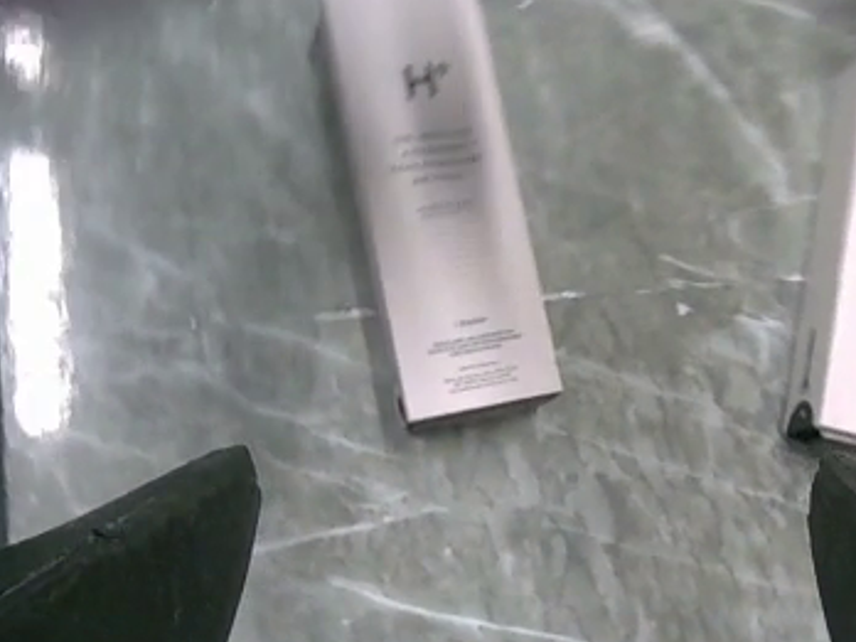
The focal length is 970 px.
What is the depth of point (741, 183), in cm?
41.8
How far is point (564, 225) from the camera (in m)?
0.393
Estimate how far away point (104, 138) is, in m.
0.351
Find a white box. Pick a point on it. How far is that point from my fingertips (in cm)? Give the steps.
Where the fingertips would meet: pixel (525, 473), depth ≈ 14.9 cm
White box: pixel (407, 45), depth ≈ 36.3 cm
Forward = object depth - fingertip depth = 36.3 - 14.9 = 21.4 cm
Right of the fingertips ≈ -5.2 cm
Down from the fingertips ≈ -13.4 cm
Straight-line distance = √(forward² + right² + down²) = √(21.4² + (-5.2)² + (-13.4)²) = 25.8 cm
